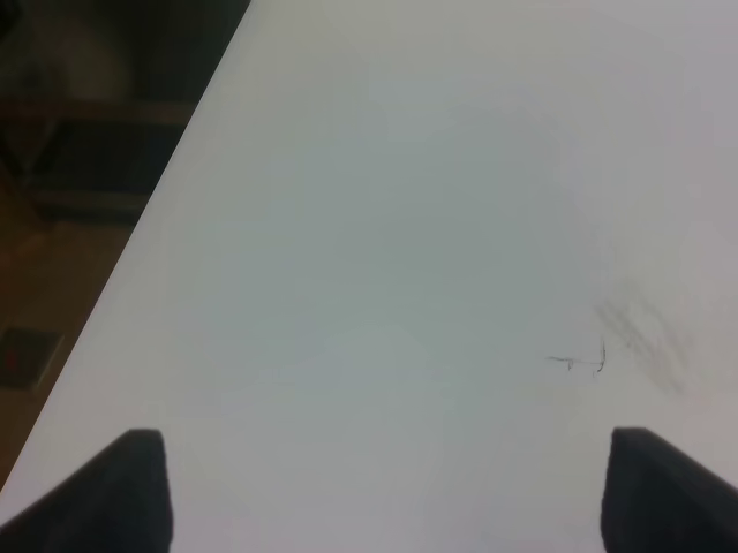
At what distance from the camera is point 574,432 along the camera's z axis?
36.7 centimetres

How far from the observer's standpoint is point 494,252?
0.438 meters

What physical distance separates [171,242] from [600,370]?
0.280 meters

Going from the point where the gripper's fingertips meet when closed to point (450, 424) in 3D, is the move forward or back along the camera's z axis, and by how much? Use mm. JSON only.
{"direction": "forward", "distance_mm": 251}

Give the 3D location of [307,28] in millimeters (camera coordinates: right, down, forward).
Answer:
(-57, -211, 587)

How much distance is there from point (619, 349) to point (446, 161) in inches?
6.93

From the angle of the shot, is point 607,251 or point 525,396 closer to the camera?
point 525,396

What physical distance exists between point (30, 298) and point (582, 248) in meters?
1.377

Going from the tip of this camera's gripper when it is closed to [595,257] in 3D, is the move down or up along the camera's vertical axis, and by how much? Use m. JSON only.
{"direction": "up", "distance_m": 0.045}

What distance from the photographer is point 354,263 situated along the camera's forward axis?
0.441 m

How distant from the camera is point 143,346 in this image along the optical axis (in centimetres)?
41.9

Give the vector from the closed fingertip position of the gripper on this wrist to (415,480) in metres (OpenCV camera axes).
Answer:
(0.017, 0.072, 0.235)

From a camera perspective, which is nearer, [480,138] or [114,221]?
[480,138]

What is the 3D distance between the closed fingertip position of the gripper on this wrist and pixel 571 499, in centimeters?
25.5

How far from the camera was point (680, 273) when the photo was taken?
418mm

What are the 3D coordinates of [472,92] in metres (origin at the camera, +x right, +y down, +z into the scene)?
(0.072, -0.141, 0.525)

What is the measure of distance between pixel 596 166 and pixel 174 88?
1552 mm

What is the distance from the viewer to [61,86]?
1.832 meters

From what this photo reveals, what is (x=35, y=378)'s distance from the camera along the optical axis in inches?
55.14

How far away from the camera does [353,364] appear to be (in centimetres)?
40.0

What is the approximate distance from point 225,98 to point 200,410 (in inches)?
10.30

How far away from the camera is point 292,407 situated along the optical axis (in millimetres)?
388

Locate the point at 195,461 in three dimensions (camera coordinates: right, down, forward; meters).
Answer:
(-0.096, 0.096, 0.375)

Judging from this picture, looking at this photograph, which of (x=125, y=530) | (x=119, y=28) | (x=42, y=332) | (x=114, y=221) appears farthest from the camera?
(x=119, y=28)

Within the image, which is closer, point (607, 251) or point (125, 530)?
point (125, 530)

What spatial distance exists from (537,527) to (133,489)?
0.913ft

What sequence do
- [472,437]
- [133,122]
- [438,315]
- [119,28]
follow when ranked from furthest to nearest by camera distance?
[119,28] → [133,122] → [438,315] → [472,437]
